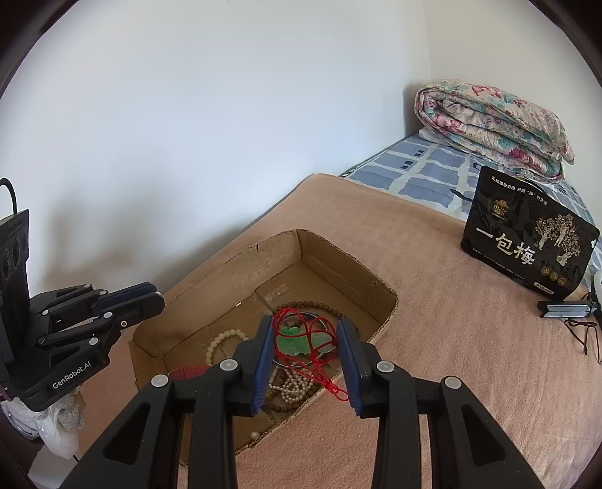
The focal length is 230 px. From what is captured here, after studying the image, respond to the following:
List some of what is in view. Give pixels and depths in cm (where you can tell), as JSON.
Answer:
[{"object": "green jade pendant", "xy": [291, 340], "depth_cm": 24.4}, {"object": "red cord", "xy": [327, 383]}, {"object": "black snack bag", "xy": [526, 244]}, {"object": "shallow cardboard box", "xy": [327, 250], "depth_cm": 27.4}]

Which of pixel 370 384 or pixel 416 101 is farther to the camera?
pixel 416 101

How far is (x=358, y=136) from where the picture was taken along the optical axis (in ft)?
1.93

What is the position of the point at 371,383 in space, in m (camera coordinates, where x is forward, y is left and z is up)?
(0.070, -0.024, -0.042)

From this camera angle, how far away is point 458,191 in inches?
18.22

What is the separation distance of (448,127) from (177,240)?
3.213ft

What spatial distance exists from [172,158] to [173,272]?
18.7 centimetres

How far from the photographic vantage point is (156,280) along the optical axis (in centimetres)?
32.7

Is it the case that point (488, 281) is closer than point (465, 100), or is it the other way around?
point (488, 281)

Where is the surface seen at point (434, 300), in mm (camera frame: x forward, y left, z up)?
(266, -173, -50)

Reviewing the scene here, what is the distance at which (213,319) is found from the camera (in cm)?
27.8

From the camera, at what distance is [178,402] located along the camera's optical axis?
0.06 metres

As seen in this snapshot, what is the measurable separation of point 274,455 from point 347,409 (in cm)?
8.7

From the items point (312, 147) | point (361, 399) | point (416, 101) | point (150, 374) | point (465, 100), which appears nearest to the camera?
point (361, 399)

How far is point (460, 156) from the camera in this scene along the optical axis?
65.3 centimetres

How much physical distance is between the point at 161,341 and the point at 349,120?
0.64 m

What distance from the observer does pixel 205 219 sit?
361mm

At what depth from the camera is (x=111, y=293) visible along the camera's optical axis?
0.440ft
